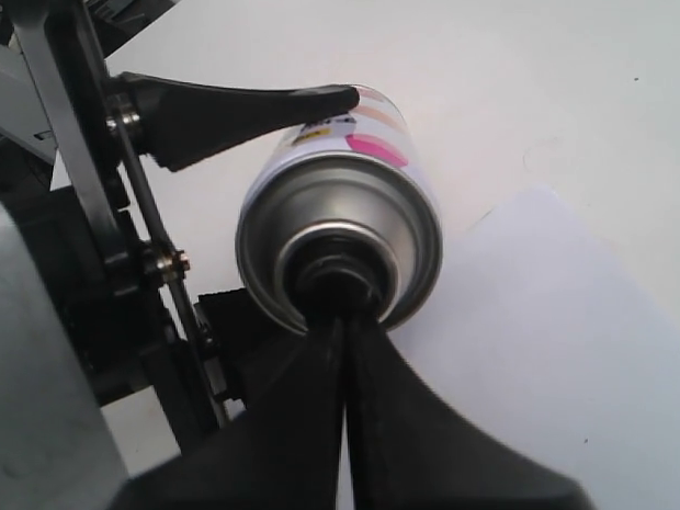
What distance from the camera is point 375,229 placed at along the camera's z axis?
0.452 feet

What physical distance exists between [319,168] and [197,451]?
8.8 cm

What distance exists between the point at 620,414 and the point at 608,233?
0.084 metres

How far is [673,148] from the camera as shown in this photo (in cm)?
26.0

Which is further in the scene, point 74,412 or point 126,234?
point 126,234

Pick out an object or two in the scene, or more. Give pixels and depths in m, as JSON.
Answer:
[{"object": "black nozzle", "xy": [338, 278], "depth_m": 0.130}, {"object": "spray can", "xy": [350, 200], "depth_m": 0.138}]

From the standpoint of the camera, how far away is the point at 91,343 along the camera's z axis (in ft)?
0.503

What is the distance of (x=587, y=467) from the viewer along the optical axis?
8.33 inches

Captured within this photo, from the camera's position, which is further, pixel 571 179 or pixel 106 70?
pixel 571 179

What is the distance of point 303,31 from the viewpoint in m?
0.517

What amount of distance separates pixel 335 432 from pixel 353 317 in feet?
0.148

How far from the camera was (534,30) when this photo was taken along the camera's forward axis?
353mm

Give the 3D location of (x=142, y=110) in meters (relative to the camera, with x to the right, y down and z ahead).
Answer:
(-0.055, -0.040, 0.149)

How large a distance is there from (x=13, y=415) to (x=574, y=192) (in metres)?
0.257

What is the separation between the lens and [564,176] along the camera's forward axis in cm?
28.3

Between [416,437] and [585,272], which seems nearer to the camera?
[416,437]

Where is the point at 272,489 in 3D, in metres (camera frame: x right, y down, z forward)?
(-0.007, 0.023, 0.054)

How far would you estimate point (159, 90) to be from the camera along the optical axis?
149 millimetres
